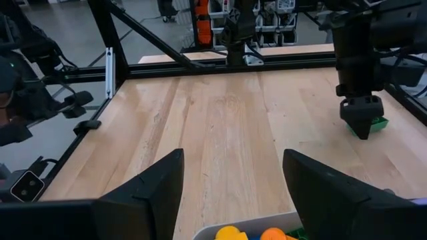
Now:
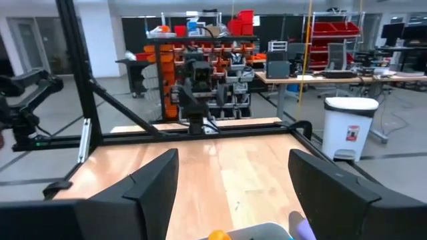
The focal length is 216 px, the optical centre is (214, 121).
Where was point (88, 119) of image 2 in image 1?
[110, 48]
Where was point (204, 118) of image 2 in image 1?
[245, 45]
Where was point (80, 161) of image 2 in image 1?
[108, 96]
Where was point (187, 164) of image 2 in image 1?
[226, 103]
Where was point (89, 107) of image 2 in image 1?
[109, 34]
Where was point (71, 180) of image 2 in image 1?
[99, 119]
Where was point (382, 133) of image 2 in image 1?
out of view
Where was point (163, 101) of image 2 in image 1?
[195, 24]
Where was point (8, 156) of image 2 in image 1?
hidden
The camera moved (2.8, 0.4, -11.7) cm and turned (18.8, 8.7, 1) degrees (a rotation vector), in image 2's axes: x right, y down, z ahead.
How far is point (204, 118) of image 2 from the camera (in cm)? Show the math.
Same point in image 1: (245, 45)
Lens distortion: small
Without the rotation = (245, 45) rotated by (-18.8, -8.7, -1) degrees = (210, 119)
Disparity in x = 210 - 204 = 6 px, too small to triangulate
Estimated depth ≈ 80.6 cm
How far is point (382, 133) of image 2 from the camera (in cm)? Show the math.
Same point in image 1: out of view, so can't triangulate
Estimated depth ≈ 270.4 cm
